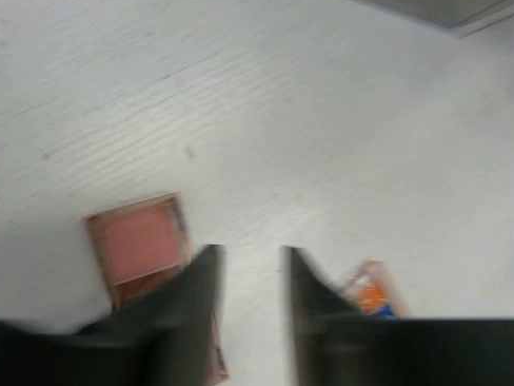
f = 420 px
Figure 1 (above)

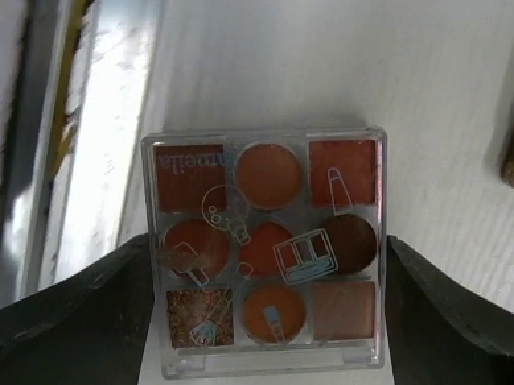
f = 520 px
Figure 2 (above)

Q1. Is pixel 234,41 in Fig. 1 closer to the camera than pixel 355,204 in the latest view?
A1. No

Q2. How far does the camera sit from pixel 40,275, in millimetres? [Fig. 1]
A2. 196 mm

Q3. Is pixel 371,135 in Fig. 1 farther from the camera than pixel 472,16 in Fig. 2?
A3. Yes

